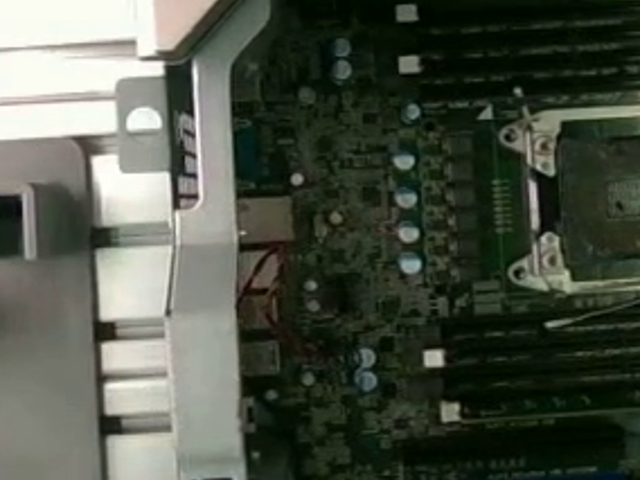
**Question:** Guess how far the point at (x=348, y=174) is from the lens. I need it in inches.
**Answer:** 14.2 inches

**Question:** From where the camera stands, is the point at (x=221, y=381) or the point at (x=57, y=163) closer?
**Answer:** the point at (x=221, y=381)

**Question:** distance from camera to the point at (x=28, y=451), in inches?
**Answer:** 15.0 inches

**Question:** please estimate depth for the point at (x=593, y=197)
I need it in inches.
**Answer:** 14.2 inches

